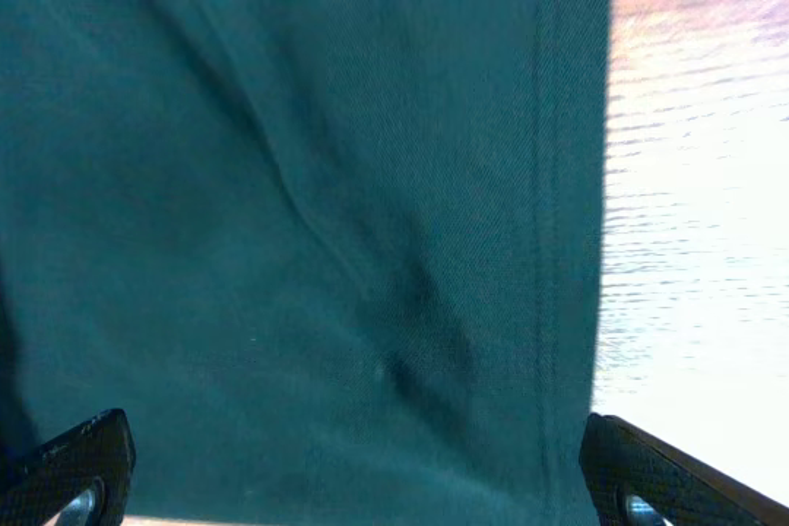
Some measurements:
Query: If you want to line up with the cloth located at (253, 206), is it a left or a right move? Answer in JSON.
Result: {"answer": "left"}
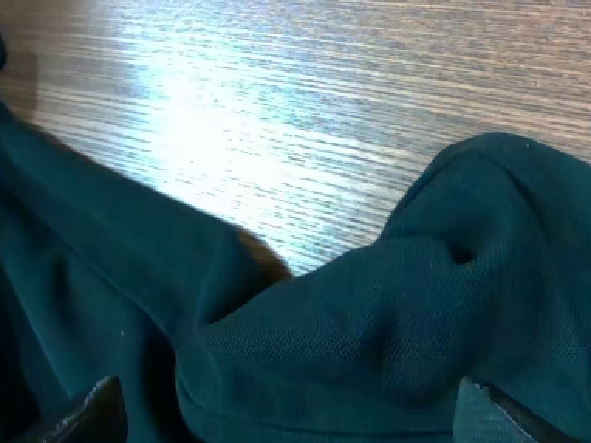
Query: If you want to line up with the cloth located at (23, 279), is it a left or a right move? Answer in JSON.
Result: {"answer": "left"}
